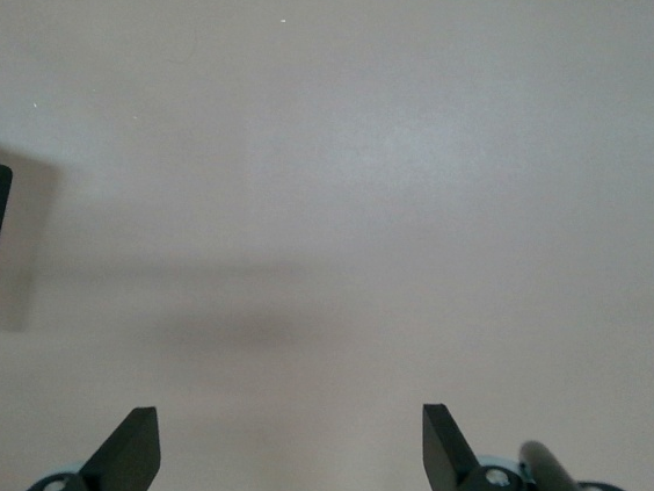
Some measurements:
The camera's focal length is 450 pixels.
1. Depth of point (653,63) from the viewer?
0.606 m.
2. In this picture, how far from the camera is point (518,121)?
0.617 m.
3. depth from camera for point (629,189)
0.625 m.
